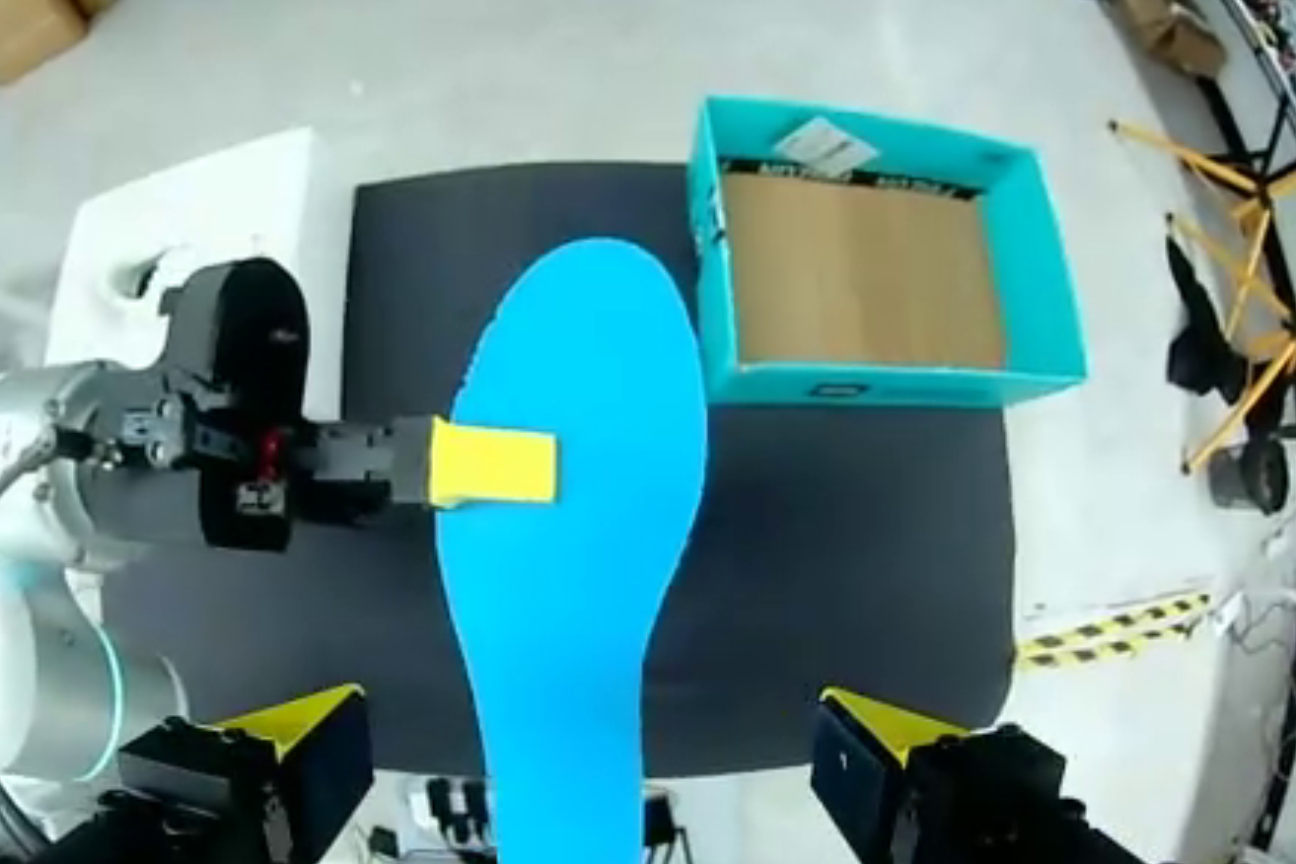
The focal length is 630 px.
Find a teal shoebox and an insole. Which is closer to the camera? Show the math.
Teal shoebox: at (877, 252), depth: about 66.3 cm
Insole: at (587, 344), depth: about 21.3 cm
Depths: 21.3 < 66.3
Answer: insole
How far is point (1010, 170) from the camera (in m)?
0.566
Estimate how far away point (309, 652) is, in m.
0.652
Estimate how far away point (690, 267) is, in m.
0.673
